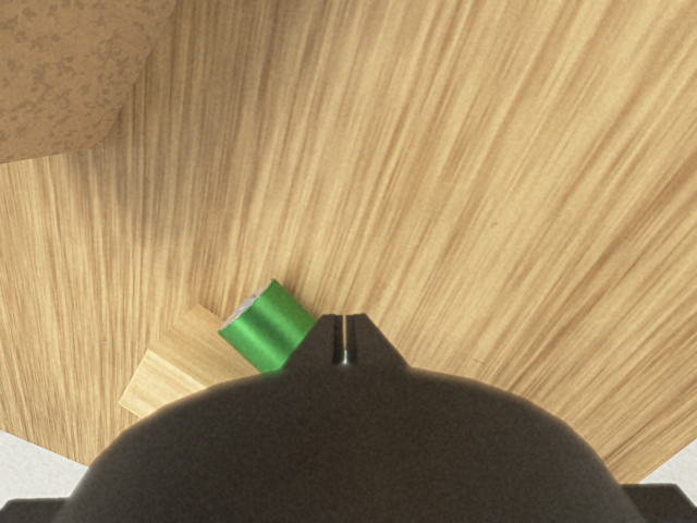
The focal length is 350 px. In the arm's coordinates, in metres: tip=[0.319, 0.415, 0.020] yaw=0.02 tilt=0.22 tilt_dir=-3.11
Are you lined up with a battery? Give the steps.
Battery: at (268, 327)
Where the gripper would land: (368, 254)
Gap right in the picture ≈ -0.035 m
Gap up in the picture ≈ -0.021 m
Picture right, in the arm's axes = (cos(yaw), sin(yaw)) = (cos(0.02), sin(0.02)) = (1.000, 0.020)
Picture up, in the arm's axes = (-sin(yaw), cos(yaw)) = (-0.020, 1.000)
Move = gap right × picture right + gap up × picture up = -0.035 × (1.000, 0.020) + (-0.021) × (-0.020, 1.000) = (-0.035, -0.022) m
Target = tip + move = (0.319, 0.415) + (-0.035, -0.022) = (0.284, 0.393) m
Length of the move = √((-0.035)² + (-0.022)²) = 0.041 m
Lined up (within 0.02 m)? 0.041 ≥ 0.02, so no
